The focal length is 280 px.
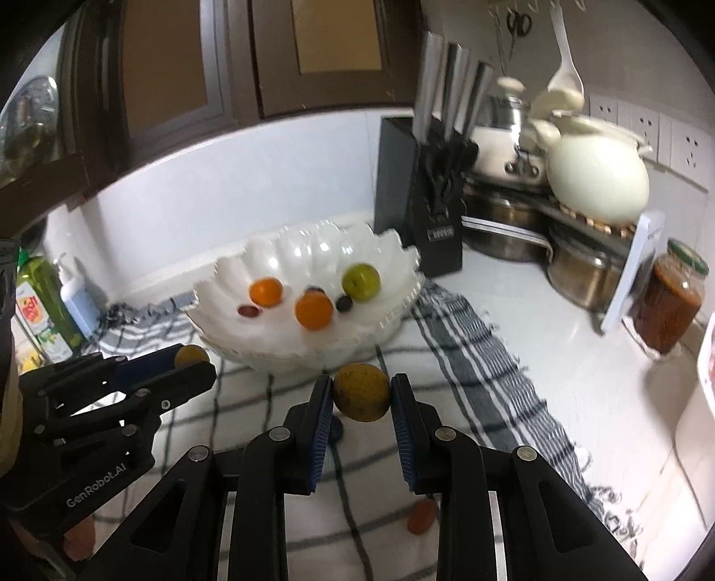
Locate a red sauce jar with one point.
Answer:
(668,300)

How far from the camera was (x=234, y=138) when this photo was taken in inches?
13.60

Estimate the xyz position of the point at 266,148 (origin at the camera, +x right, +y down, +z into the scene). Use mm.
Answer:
(-156, -260, 375)

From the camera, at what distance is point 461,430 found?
0.209 m

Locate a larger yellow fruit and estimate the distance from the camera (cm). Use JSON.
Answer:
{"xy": [362, 392], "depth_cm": 11.2}

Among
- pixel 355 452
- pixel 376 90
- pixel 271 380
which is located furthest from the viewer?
pixel 376 90

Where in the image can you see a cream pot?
[599,174]

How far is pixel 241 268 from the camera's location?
0.384m

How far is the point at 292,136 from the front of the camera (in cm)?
37.9

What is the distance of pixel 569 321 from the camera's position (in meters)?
0.296

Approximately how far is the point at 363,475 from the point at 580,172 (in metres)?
0.383

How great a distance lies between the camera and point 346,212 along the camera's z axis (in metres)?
0.495

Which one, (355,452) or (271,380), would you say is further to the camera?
(271,380)

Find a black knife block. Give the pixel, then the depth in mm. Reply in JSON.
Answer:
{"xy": [418, 192], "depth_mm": 322}

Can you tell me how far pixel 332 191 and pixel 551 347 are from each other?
0.422 meters

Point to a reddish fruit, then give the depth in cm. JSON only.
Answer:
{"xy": [421, 515], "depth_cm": 14.9}

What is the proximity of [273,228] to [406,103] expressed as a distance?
380 mm

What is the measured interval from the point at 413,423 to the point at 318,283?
1.089 feet

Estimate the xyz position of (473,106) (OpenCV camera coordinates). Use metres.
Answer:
(0.127, -0.230, 0.234)

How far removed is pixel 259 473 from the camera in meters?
0.060

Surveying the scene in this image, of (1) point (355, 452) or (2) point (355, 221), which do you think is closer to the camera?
(1) point (355, 452)

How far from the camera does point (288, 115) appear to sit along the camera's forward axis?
402 mm

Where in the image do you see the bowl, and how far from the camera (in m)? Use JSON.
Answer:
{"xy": [402, 268], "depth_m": 0.335}
